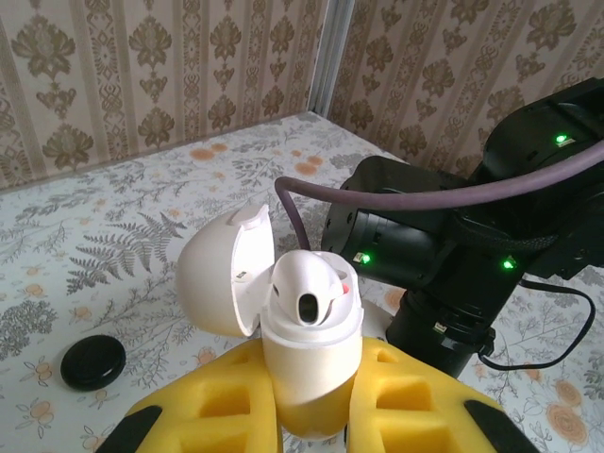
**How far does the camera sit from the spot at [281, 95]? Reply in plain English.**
The picture puts the spot at [281, 95] at a depth of 82.8 cm.

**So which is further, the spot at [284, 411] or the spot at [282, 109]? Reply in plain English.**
In terms of distance to the camera, between the spot at [284, 411] and the spot at [282, 109] the larger belongs to the spot at [282, 109].

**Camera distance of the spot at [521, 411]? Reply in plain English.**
In this image, the depth of the spot at [521, 411] is roughly 37.4 cm.

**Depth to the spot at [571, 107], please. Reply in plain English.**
Looking through the camera, the spot at [571, 107] is about 19.4 cm away.

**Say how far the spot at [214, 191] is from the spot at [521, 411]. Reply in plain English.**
The spot at [521, 411] lies at a distance from the spot at [214, 191] of about 47.3 cm.

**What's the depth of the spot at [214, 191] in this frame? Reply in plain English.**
The range from the camera to the spot at [214, 191] is 55.9 cm.

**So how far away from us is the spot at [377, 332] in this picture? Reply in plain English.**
The spot at [377, 332] lies at roughly 26.5 cm from the camera.

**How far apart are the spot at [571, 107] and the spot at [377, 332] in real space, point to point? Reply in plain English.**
Straight-line distance, the spot at [571, 107] to the spot at [377, 332]: 18.1 cm.

